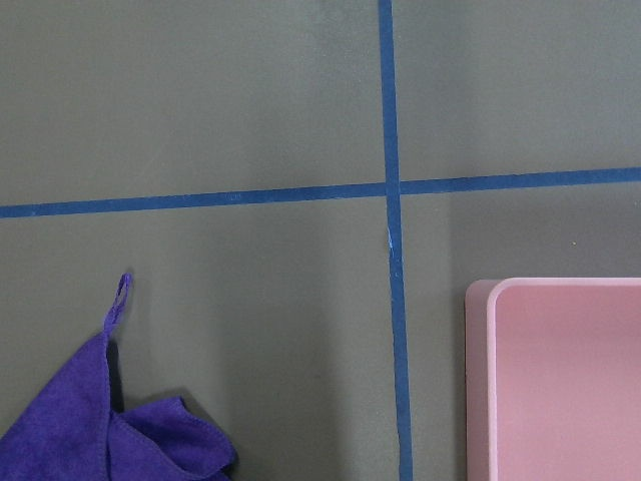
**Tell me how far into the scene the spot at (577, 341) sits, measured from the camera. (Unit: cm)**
The camera is 33.0 centimeters from the spot at (577, 341).

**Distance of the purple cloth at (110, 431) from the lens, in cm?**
It's about 34.4 centimeters away.

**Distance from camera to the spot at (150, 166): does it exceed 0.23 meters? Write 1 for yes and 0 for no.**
1

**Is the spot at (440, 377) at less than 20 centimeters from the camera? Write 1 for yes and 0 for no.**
0

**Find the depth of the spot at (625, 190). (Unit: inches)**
13.0 inches or so.

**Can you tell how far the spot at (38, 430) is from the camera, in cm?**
About 35.4 centimeters.

